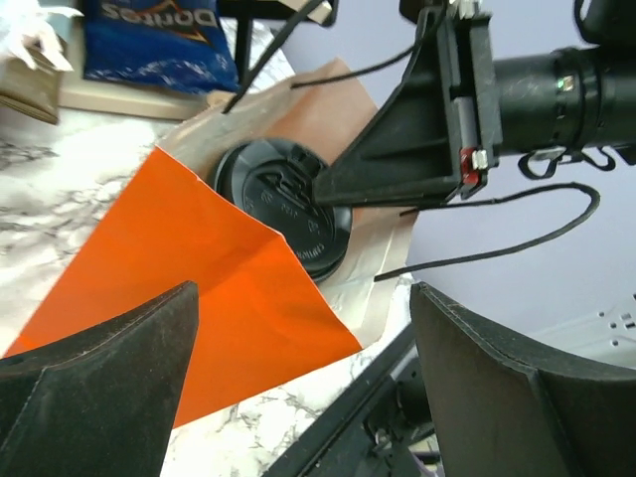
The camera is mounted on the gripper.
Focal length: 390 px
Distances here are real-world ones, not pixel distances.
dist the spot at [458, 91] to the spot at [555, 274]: 62.8 cm
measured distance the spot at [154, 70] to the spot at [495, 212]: 61.9 cm
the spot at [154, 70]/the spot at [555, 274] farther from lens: the spot at [555, 274]
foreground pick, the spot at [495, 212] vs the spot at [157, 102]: the spot at [157, 102]
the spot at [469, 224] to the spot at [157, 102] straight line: 59.4 cm
